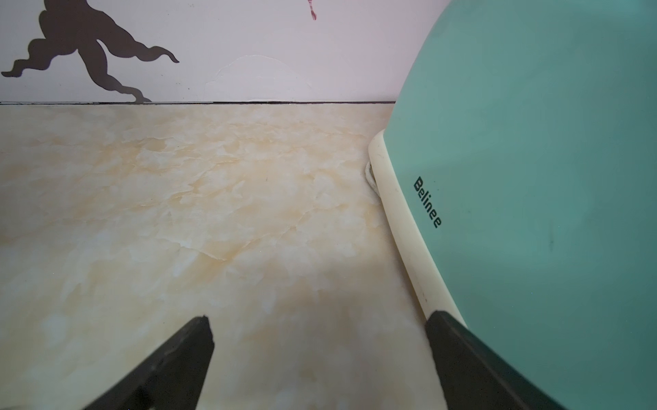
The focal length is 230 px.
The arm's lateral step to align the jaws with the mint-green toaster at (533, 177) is 0.107 m to the right.
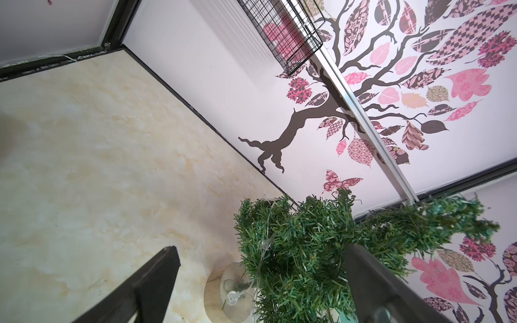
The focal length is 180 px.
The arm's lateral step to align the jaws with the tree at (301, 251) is 0.052 m to the right.
